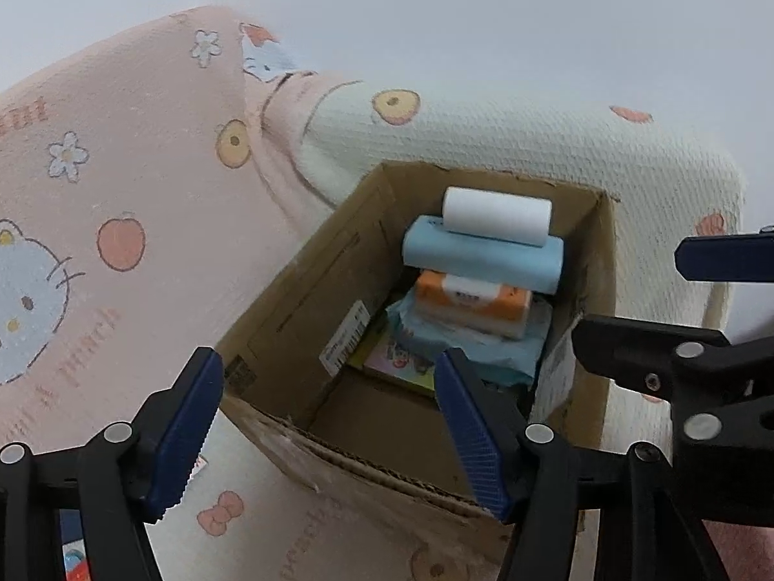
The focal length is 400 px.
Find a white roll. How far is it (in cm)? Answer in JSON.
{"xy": [498, 216], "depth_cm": 32.5}
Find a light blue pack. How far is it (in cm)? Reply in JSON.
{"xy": [479, 262], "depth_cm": 33.5}
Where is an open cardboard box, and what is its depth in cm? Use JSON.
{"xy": [279, 333], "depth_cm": 29.5}
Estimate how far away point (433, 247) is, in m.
0.355
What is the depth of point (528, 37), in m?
0.353
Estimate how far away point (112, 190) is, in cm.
37.6
